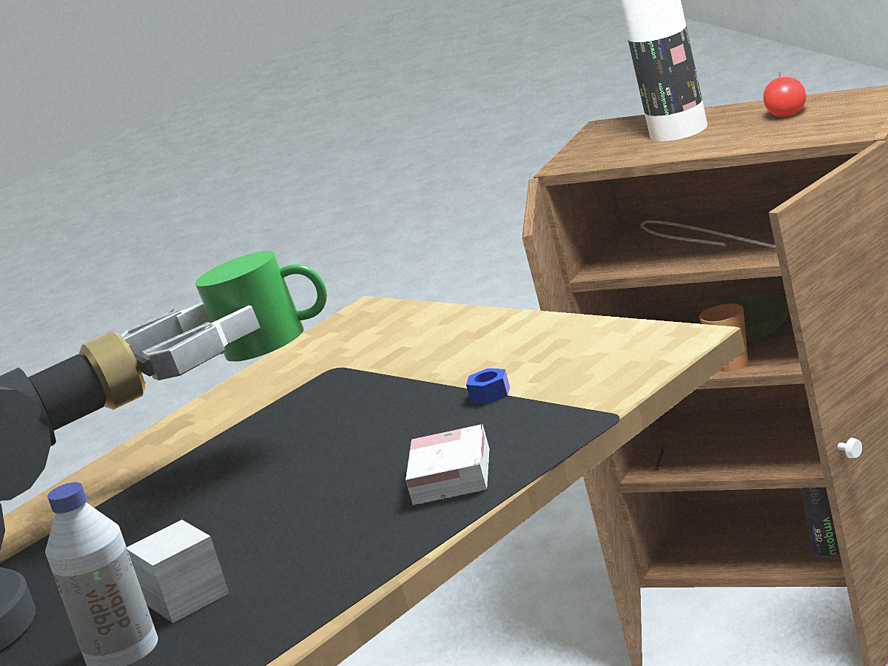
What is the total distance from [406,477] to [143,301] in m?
3.568

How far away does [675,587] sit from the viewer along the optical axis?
325.5cm

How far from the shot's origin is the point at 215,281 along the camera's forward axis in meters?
2.007

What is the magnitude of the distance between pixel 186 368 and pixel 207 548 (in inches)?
8.99

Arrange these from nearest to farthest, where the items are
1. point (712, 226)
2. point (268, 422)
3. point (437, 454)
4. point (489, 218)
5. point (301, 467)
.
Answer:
point (437, 454), point (301, 467), point (268, 422), point (712, 226), point (489, 218)

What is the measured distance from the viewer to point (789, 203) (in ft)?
8.687

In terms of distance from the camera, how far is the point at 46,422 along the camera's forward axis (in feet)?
6.342

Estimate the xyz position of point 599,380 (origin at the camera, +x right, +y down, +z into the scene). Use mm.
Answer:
(155, 47, 2029)

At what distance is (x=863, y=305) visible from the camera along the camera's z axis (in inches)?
109.47

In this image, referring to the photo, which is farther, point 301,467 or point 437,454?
point 301,467

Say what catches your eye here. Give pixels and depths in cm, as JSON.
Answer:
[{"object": "nut", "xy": [488, 385], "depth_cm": 203.9}, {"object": "box", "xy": [448, 465], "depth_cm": 186.5}]

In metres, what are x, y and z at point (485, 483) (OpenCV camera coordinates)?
(0.038, 0.137, 1.862)

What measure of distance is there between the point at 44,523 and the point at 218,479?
0.598 feet

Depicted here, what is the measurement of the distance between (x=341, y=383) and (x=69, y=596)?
55.8 cm

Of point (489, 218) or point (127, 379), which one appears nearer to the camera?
point (127, 379)

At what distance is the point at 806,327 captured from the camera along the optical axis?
269.5cm

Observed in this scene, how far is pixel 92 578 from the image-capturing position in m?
1.693

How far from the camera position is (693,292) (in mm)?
3292
